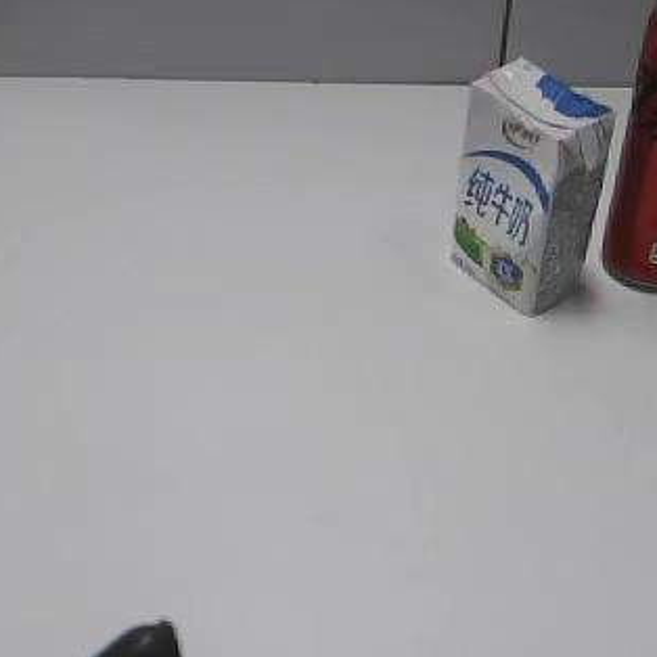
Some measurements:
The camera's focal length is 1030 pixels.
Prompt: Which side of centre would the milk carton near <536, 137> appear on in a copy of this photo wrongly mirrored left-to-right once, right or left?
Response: left

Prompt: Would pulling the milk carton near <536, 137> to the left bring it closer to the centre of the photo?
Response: yes

